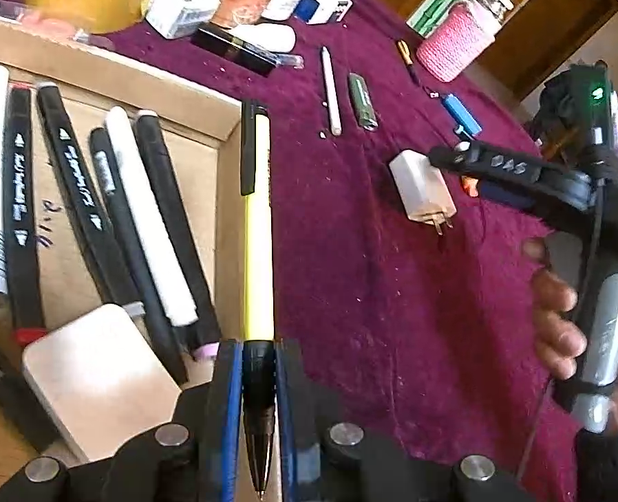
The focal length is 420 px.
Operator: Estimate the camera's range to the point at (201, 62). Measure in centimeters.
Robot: 30.1 cm
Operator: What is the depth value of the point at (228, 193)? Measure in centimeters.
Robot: 22.8 cm
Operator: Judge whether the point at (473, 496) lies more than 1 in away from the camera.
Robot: yes
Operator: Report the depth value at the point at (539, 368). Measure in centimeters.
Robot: 37.2 cm
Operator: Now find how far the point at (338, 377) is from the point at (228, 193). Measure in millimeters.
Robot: 119 mm
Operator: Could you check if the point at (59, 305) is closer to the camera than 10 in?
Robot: yes
